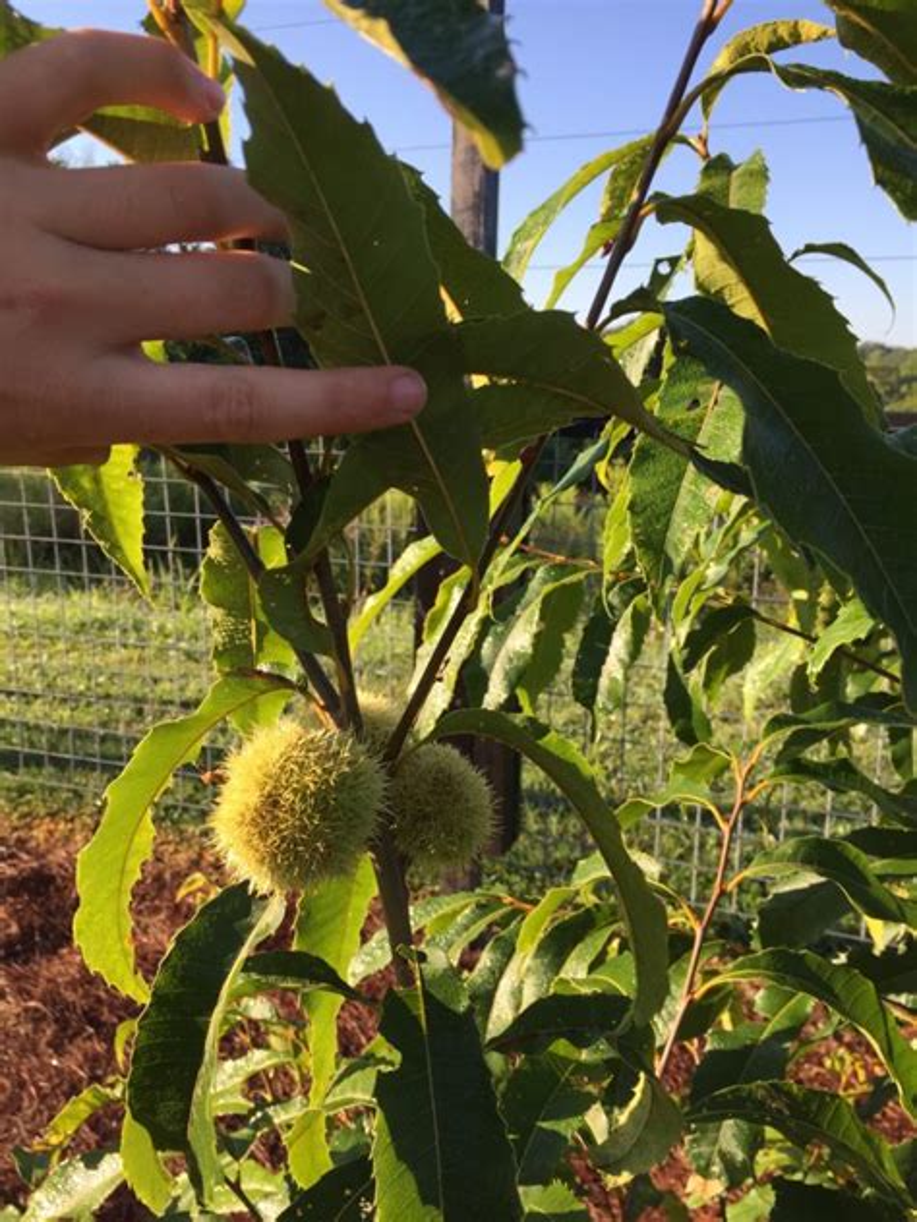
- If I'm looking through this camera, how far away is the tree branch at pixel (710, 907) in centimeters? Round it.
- 60 cm
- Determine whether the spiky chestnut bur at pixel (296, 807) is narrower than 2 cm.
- no
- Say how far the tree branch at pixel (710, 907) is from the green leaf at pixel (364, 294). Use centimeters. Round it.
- 31 cm
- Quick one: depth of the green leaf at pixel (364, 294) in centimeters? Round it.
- 36 cm
